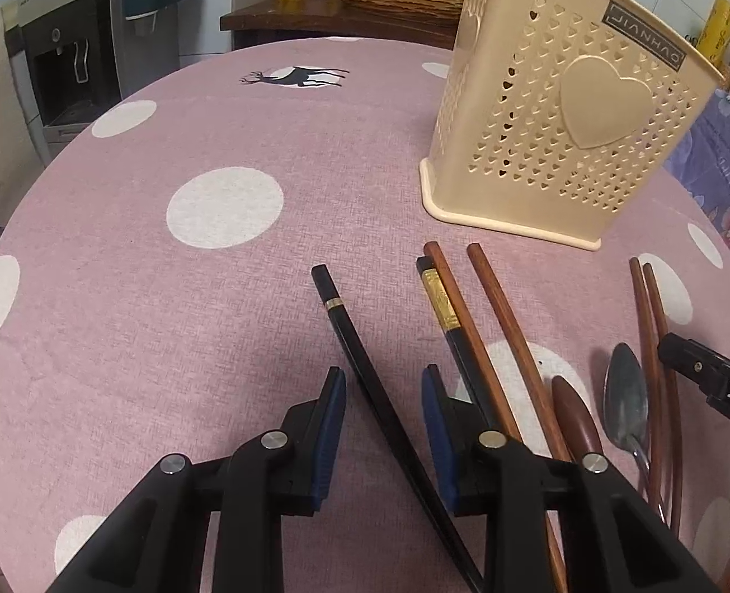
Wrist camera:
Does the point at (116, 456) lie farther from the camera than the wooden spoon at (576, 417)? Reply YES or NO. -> NO
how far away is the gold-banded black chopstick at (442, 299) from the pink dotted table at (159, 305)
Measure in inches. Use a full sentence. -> The direct distance between the pink dotted table at (159, 305) and the gold-banded black chopstick at (442, 299) works out to 5.1 inches.
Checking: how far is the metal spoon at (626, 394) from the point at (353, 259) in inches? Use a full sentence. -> The real-world distance between the metal spoon at (626, 394) and the point at (353, 259) is approximately 5.9 inches.
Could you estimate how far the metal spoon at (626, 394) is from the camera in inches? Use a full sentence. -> Relative to the camera, the metal spoon at (626, 394) sits at a depth of 4.8 inches.
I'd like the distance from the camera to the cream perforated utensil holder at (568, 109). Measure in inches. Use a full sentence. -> The camera sees the cream perforated utensil holder at (568, 109) at a depth of 4.7 inches.
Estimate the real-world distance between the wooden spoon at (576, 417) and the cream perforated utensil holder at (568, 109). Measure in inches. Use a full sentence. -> From the wooden spoon at (576, 417) to the cream perforated utensil holder at (568, 109) it is 5.4 inches.
